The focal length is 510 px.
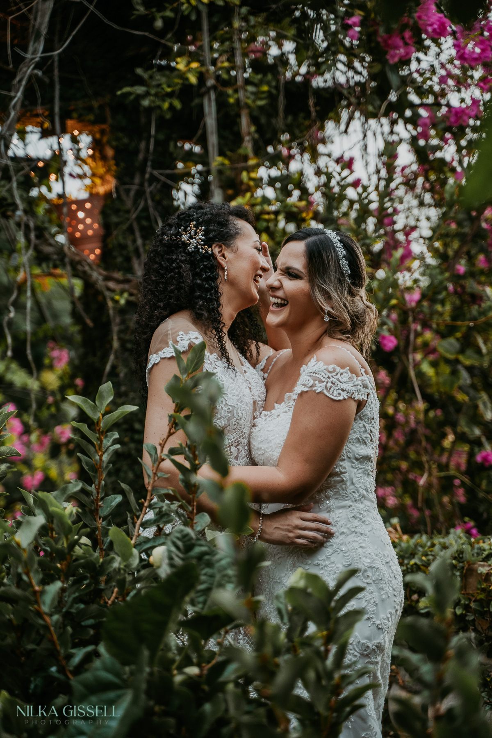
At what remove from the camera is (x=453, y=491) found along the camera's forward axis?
3.94 meters

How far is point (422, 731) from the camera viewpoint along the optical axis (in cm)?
51

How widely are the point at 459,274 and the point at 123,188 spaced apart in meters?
2.36

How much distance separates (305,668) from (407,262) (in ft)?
9.90

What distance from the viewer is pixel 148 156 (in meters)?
3.57

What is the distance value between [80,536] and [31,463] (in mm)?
4546

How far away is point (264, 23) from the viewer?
308 cm

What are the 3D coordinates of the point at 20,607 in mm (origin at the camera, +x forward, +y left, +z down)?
(676, 296, 313)

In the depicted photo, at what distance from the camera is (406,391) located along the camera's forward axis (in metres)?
3.96

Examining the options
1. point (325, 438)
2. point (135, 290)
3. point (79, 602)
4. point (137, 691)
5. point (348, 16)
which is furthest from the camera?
point (135, 290)

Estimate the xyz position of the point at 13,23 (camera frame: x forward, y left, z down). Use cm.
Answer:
(275, 124, -185)

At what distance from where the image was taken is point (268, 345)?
2.71m

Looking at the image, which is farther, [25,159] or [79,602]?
[25,159]

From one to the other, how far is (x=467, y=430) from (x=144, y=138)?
9.97ft

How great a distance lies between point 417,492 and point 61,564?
12.5 ft

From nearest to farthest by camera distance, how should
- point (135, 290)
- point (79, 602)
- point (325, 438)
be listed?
point (79, 602), point (325, 438), point (135, 290)

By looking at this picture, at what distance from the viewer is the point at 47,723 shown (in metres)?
0.63

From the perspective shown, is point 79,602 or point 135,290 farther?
point 135,290

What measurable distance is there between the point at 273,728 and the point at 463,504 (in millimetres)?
3871

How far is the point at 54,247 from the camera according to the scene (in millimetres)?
3326

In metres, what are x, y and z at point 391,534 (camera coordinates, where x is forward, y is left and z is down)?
(2.69, -0.76, 0.86)

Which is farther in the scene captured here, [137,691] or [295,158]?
[295,158]

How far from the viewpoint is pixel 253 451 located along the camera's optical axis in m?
1.99
